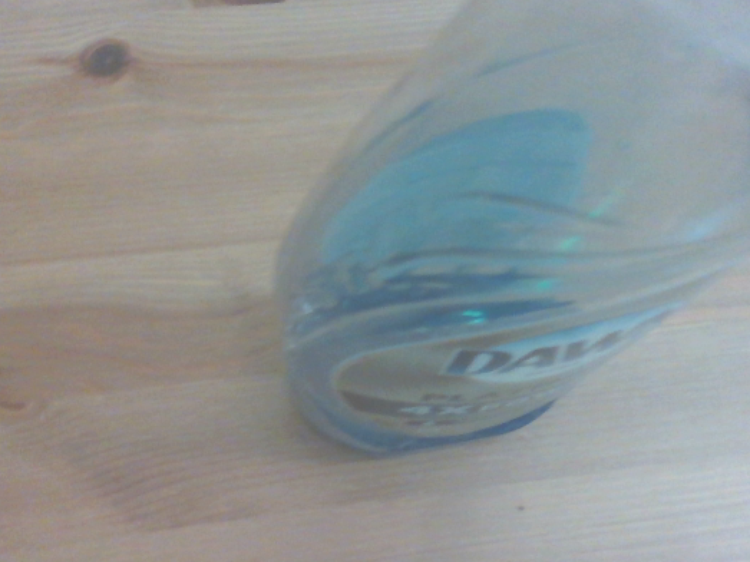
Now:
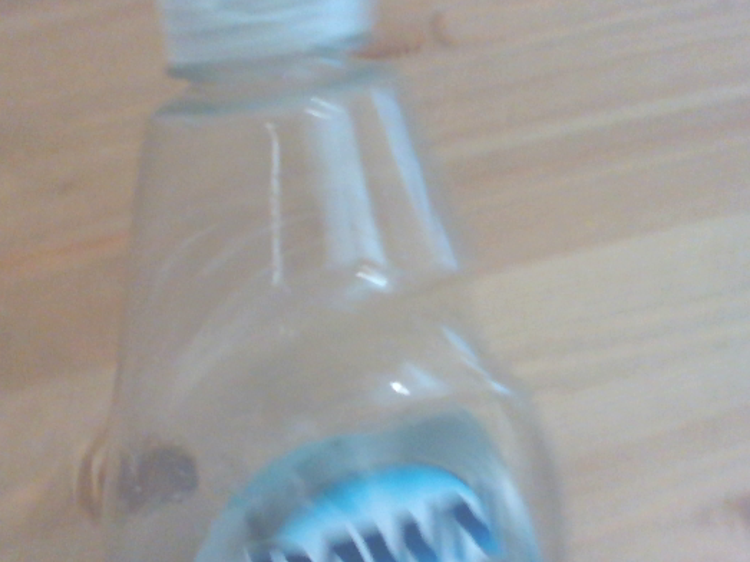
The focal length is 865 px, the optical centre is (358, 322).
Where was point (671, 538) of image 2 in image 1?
[673, 92]
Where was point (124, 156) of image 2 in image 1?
out of view
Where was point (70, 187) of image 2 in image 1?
out of view
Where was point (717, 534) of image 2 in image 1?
[713, 95]
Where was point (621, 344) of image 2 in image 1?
out of view
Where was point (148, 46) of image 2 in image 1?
out of view
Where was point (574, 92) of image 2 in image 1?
out of view
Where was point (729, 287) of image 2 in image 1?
out of view
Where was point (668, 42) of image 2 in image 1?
out of view
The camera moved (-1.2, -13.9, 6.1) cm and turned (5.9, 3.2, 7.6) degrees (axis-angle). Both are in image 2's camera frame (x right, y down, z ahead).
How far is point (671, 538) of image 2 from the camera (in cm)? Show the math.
In image 1: (673, 92)
Lens distortion: small
Without the rotation = (673, 92) rotated by (-5.9, -3.2, -7.6) degrees = (587, 153)
Disparity in y = 153 − 538 = -385 px
Pixels from centre = 153 − 322 = -169 px
Depth = (focal length × move down − pixels from centre × move ahead) / disparity = (865 × (-13.9) − (-169) × 6.1) / (-385) = (-12023.5 − (-1030.9)) / (-385) = -10992.6 / (-385) = 28.6 cm
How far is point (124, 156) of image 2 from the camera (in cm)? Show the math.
In image 1: out of view, so can't triangulate
Depth ≈ 32.3 cm
